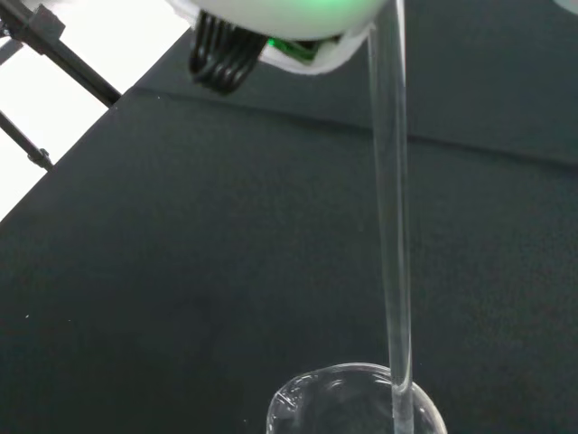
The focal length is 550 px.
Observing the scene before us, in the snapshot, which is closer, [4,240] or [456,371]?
[456,371]

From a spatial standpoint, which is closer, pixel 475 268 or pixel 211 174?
pixel 475 268

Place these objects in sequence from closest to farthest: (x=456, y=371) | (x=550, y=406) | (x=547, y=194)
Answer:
(x=550, y=406)
(x=456, y=371)
(x=547, y=194)

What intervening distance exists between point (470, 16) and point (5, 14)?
1.452ft

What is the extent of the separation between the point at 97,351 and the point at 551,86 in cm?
40.3

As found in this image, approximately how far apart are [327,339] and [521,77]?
284 millimetres

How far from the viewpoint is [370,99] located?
0.49m

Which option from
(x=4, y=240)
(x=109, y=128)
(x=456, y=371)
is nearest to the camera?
(x=456, y=371)

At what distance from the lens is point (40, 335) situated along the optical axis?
1.300 ft

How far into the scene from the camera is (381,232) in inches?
15.35

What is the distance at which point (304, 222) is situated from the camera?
41.4cm

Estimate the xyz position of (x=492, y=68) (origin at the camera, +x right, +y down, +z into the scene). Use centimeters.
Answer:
(17.4, -13.0, 48.2)

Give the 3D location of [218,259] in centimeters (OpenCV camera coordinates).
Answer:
(-5.4, 3.1, 40.8)

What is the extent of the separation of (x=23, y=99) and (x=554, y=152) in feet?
6.74

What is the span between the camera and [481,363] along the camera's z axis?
0.32 meters

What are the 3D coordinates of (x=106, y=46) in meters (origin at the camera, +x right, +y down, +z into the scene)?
(-0.722, -0.668, 2.168)

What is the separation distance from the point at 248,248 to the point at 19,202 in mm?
227

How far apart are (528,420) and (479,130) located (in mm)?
228

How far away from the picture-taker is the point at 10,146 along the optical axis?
1.88 meters

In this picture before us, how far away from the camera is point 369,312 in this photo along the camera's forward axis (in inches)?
14.01

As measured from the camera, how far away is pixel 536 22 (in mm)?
510

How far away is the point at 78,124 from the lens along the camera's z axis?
1.88 m

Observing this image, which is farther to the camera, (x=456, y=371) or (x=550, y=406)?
(x=456, y=371)
